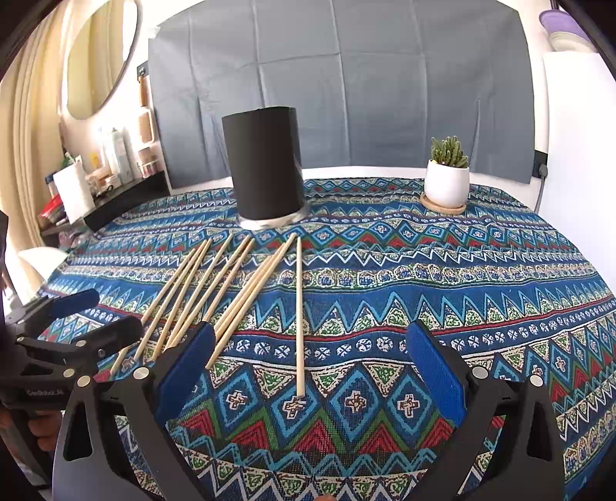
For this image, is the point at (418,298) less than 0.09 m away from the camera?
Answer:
no
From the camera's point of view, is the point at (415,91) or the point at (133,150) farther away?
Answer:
In terms of distance to the camera, between the point at (133,150) and the point at (415,91) the larger belongs to the point at (133,150).
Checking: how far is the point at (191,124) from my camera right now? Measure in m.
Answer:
The camera sees the point at (191,124) at a depth of 0.56 m.
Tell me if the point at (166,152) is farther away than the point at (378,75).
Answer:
yes
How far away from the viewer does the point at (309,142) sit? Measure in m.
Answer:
From where the picture was taken, the point at (309,142) is about 0.56 m away.
